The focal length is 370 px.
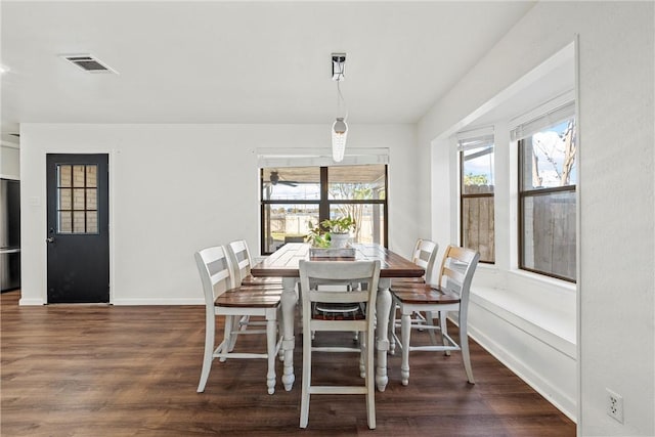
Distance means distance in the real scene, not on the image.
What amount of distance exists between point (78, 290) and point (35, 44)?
330cm

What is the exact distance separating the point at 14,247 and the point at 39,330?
9.55 ft

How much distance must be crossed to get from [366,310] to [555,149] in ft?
7.89

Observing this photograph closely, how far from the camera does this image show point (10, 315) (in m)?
4.27

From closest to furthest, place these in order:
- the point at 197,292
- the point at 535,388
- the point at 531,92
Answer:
the point at 535,388 < the point at 531,92 < the point at 197,292

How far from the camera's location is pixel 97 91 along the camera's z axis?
3.58 meters

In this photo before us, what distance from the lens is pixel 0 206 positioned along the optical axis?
18.2 ft

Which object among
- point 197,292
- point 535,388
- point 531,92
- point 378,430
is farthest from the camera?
point 197,292

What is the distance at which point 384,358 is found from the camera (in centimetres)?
236

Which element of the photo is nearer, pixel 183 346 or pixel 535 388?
pixel 535 388

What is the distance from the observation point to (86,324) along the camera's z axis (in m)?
3.90

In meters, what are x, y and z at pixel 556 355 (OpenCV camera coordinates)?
(1.38, 0.83, 2.24)

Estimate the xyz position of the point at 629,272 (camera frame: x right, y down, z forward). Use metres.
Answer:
(1.22, 0.22, 1.50)

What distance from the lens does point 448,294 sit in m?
2.69

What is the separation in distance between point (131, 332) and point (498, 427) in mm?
3284

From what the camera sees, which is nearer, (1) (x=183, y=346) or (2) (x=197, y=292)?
(1) (x=183, y=346)

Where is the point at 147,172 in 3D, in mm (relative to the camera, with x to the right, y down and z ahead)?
(-2316, -594, 4789)

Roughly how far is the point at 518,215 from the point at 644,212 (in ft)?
7.69

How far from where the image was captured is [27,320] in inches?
159

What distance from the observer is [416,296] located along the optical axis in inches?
103

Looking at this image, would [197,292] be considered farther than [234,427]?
Yes

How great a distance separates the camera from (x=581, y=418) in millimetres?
1787

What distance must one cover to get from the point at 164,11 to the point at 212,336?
2.00 metres
